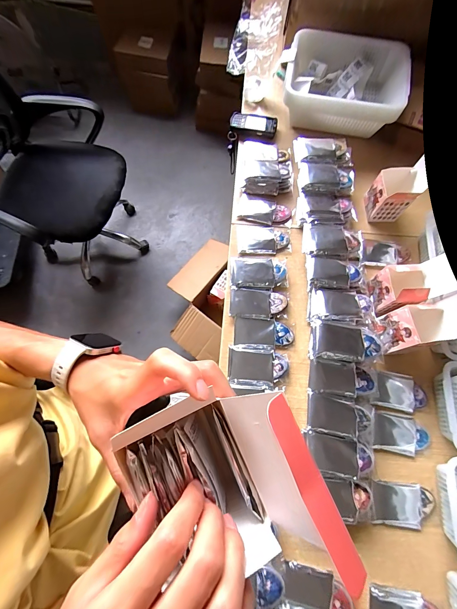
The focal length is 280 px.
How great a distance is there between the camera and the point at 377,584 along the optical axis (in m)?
0.581

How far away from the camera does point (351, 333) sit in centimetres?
65.4

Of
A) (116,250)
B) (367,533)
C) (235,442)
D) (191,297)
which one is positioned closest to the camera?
(235,442)

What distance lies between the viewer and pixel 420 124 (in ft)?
2.527

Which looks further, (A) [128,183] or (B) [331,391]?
(A) [128,183]

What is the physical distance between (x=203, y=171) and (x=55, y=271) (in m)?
1.029

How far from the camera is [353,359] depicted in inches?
25.03

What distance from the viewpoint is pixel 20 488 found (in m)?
0.267

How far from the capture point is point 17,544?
0.798 ft

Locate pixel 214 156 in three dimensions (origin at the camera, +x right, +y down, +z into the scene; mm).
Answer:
(-87, -898, 1727)

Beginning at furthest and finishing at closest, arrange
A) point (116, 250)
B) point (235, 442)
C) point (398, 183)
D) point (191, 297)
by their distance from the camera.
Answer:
point (116, 250)
point (191, 297)
point (398, 183)
point (235, 442)

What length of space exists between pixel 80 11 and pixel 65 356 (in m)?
2.022

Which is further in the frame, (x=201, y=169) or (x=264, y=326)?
(x=201, y=169)

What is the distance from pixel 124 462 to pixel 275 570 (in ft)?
1.935

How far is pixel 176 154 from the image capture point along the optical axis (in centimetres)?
176.6

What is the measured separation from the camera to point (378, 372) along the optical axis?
69.9cm

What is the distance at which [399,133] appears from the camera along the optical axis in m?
0.794

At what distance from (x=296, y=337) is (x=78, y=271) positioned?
50.99 inches

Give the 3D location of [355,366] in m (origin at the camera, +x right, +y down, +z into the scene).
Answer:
(0.297, 0.146, 0.666)

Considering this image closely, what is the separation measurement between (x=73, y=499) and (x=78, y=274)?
1.392 metres

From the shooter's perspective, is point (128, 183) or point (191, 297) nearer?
point (191, 297)

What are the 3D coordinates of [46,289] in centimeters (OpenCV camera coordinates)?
(-100.0, -8.1, 156.2)

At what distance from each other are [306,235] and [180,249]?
3.182 feet
